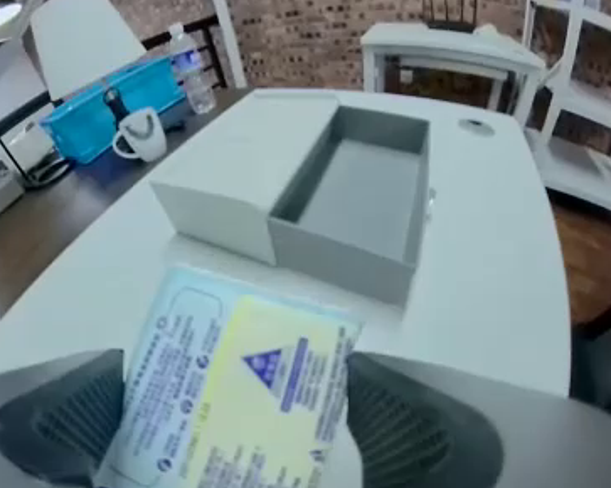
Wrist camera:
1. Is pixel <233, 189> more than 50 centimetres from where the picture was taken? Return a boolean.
false
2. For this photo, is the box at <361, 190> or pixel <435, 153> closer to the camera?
box at <361, 190>
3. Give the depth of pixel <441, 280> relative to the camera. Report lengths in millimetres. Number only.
237
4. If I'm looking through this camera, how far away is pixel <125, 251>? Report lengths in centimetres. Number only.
28.2
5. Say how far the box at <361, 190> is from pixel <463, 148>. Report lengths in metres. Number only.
0.207
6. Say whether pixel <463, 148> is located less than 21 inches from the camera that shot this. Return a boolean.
true
